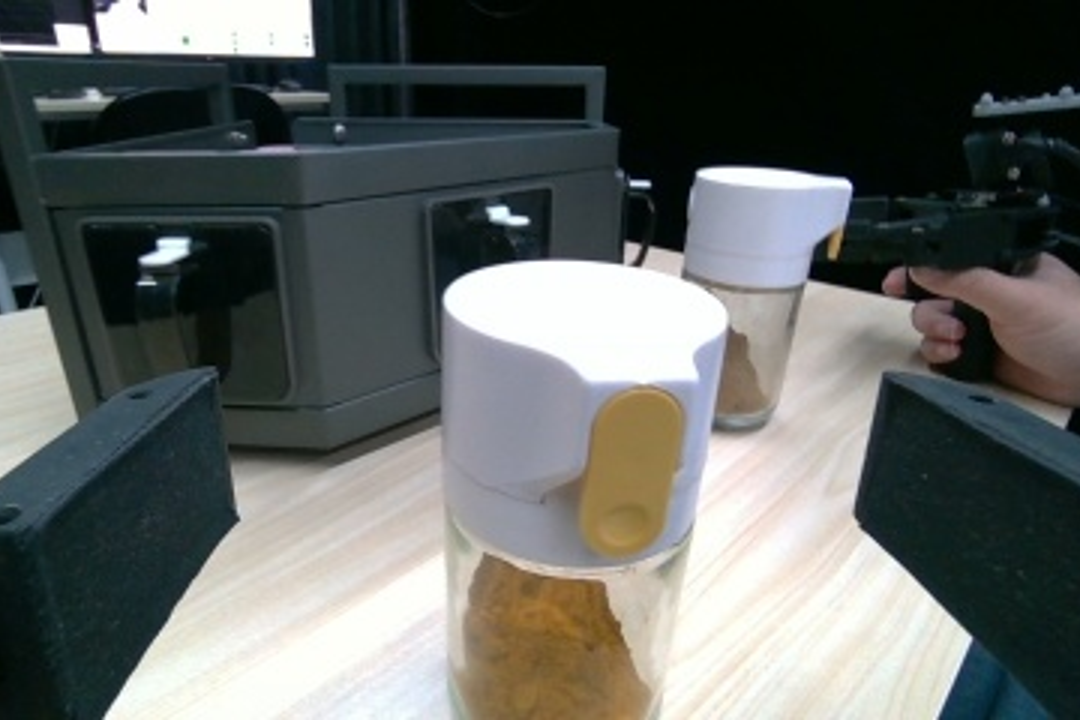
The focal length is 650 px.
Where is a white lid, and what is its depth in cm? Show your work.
Position in the image: (763, 211)
Edge pixels: (687, 222), (833, 233)
Span in pixels = √((833 - 687)² + (233 - 222)²) = 146 px
Physical span ≈ 6.8 cm
Depth = focal length × physical span / span in pixels = 650 × 6.8 / 146 = 30.3 cm
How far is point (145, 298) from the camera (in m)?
0.249
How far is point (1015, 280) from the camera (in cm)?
35.3
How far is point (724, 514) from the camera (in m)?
0.271
